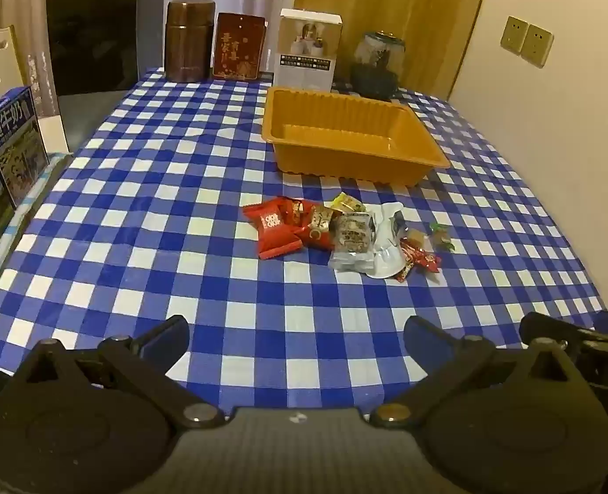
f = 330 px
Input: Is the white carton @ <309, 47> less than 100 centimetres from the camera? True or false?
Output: True
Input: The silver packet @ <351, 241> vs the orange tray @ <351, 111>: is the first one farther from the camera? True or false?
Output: False
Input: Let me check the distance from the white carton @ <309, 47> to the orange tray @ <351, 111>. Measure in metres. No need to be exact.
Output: Approx. 0.20 metres
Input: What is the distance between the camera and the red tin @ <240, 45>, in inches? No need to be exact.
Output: Approx. 25 inches
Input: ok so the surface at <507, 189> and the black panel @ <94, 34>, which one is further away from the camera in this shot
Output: The black panel @ <94, 34>
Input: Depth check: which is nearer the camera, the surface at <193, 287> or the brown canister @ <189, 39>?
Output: The surface at <193, 287>
